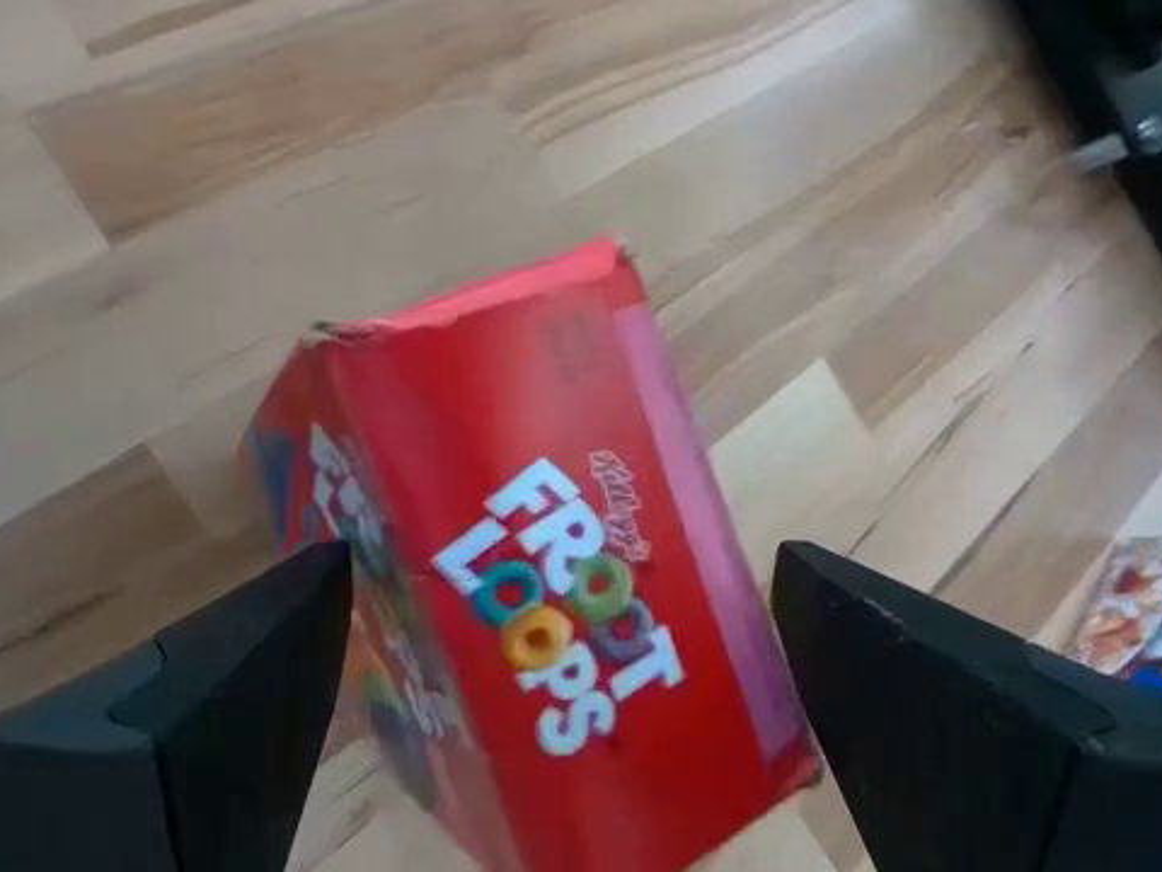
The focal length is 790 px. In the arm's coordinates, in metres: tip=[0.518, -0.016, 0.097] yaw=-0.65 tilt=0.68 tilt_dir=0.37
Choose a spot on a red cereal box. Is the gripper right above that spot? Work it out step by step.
Red cereal box: pixel (545, 582)
Spot straight below the gripper: (573, 579)
Offset right in the picture ≈ -0.015 m
Offset up in the picture ≈ -0.001 m
Picture right, in the arm's axes = (cos(yaw), sin(yaw)) = (cos(-0.65), sin(-0.65)) = (0.796, -0.605)
Picture up, in the arm's axes = (-sin(yaw), cos(yaw)) = (0.605, 0.796)
Move = offset right · picture right + offset up · picture up = -0.015 · (0.796, -0.605) + (-0.001) · (0.605, 0.796) = (-0.013, 0.008) m
Goal = tip + move = (0.518, -0.016) + (-0.013, 0.008) = (0.505, -0.008) m
Distance to move = √((-0.013)² + 0.008²) = 0.015 m
Lined up (within 0.02 m)? 0.015 < 0.02, so yes
